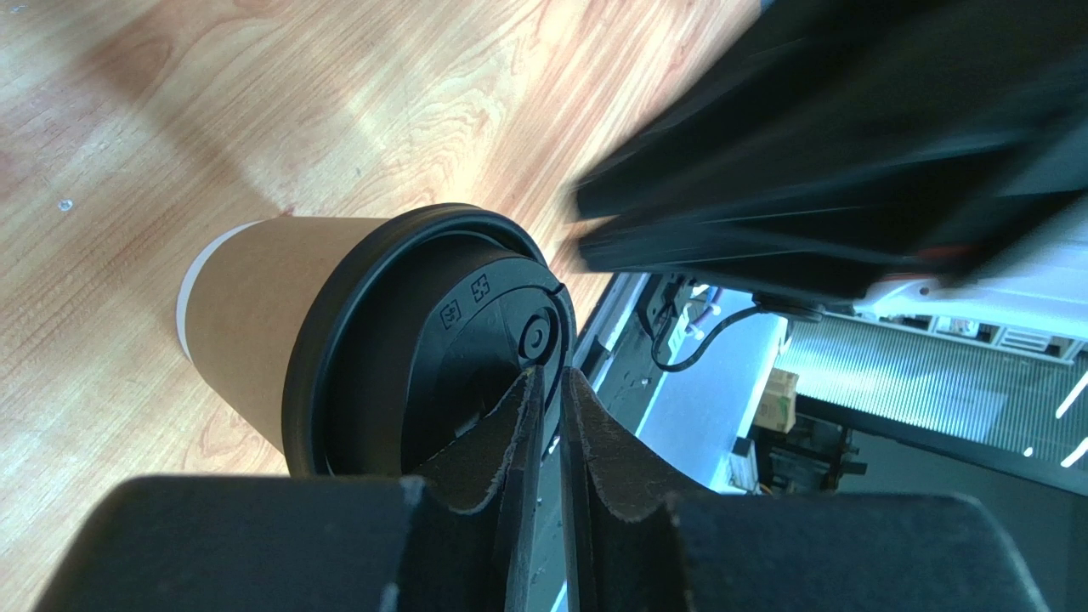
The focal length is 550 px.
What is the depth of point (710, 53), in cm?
47.1
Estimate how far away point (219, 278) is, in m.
0.151
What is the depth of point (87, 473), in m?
0.158
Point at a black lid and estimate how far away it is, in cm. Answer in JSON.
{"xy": [439, 313], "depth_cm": 11.5}
